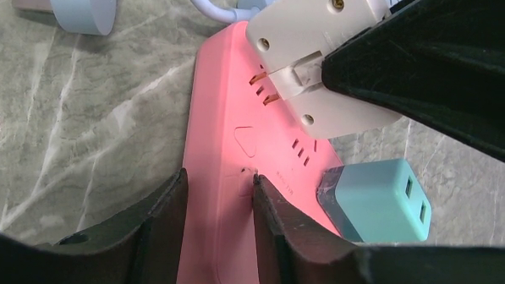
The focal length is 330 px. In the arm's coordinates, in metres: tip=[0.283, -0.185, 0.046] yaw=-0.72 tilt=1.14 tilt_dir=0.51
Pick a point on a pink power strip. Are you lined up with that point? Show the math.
Pink power strip: pixel (240, 138)
Going straight down, the gripper lands at: (220, 180)
Error right in the image ≈ 0.007 m
Error up in the image ≈ 0.019 m
Image right, in the arm's axes = (cos(yaw), sin(yaw)) = (cos(-0.72), sin(-0.72)) = (0.752, -0.659)
Image up, in the arm's axes = (-sin(yaw), cos(yaw)) = (0.659, 0.752)
Move = error right × image right + error up × image up = 0.007 × (0.752, -0.659) + 0.019 × (0.659, 0.752) = (0.018, 0.010) m
Goal = tip + move = (0.283, -0.185) + (0.018, 0.010) = (0.301, -0.175) m
Distance to move = √(0.018² + 0.010²) = 0.021 m
Lined up (within 0.02 m)? 0.021 ≥ 0.02, so no
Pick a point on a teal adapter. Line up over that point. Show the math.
Teal adapter: pixel (376, 202)
Going straight down, the gripper lands at: (220, 180)
Error right in the image ≈ 0.068 m
Error up in the image ≈ -0.009 m
Image right, in the arm's axes = (cos(yaw), sin(yaw)) = (cos(-0.72), sin(-0.72)) = (0.752, -0.659)
Image up, in the arm's axes = (-sin(yaw), cos(yaw)) = (0.659, 0.752)
Move = error right × image right + error up × image up = 0.068 × (0.752, -0.659) + (-0.009) × (0.659, 0.752) = (0.045, -0.052) m
Goal = tip + move = (0.283, -0.185) + (0.045, -0.052) = (0.328, -0.237) m
Distance to move = √(0.045² + (-0.052)²) = 0.069 m
Lined up already (within 0.02 m)? 0.069 ≥ 0.02, so no
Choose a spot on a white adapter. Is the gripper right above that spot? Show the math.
White adapter: pixel (340, 2)
Going straight down, the gripper lands at: (220, 180)
Error right in the image ≈ 0.011 m
Error up in the image ≈ 0.063 m
Image right, in the arm's axes = (cos(yaw), sin(yaw)) = (cos(-0.72), sin(-0.72)) = (0.752, -0.659)
Image up, in the arm's axes = (-sin(yaw), cos(yaw)) = (0.659, 0.752)
Move = error right × image right + error up × image up = 0.011 × (0.752, -0.659) + 0.063 × (0.659, 0.752) = (0.050, 0.040) m
Goal = tip + move = (0.283, -0.185) + (0.050, 0.040) = (0.333, -0.145) m
Distance to move = √(0.050² + 0.040²) = 0.064 m
Lined up (within 0.02 m)? 0.064 ≥ 0.02, so no
